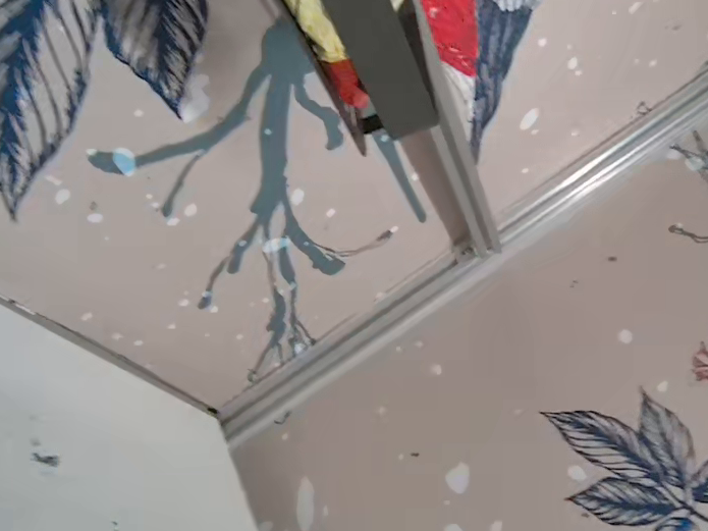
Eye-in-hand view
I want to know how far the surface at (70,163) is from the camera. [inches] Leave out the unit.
23.2
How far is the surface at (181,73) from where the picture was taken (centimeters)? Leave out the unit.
58.3
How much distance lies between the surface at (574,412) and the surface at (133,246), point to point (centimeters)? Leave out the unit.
51.1
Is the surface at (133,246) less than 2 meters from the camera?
yep
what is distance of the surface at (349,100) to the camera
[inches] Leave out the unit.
18.0
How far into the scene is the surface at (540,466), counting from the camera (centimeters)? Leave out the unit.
77.0
